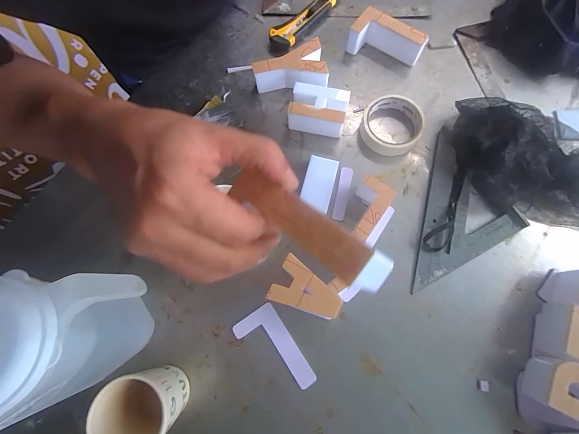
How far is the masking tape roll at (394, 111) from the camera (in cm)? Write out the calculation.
Opposite edges: (359, 125), (424, 124)
True size ~ 9.7 cm
Apparent size = sqrt((424 - 359)**2 + (125 - 124)**2) = 65 px
Focal length ~ 280 px
Distance from the camera = focal length * true size / apparent size = 280 * 9.7 / 65 = 41.8 cm
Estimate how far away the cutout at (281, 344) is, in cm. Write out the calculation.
Opposite edges: (252, 312), (304, 389)
True size ~ 11.7 cm
Apparent size = sqrt((304 - 252)**2 + (389 - 312)**2) = 93 px
Distance from the camera = focal length * true size / apparent size = 280 * 11.7 / 93 = 35.2 cm
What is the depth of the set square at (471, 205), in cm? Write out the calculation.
Opposite edges: (410, 293), (513, 207)
True size ~ 18.8 cm
Apparent size = sqrt((513 - 410)**2 + (293 - 207)**2) = 134 px
Distance from the camera = focal length * true size / apparent size = 280 * 18.8 / 134 = 39.3 cm
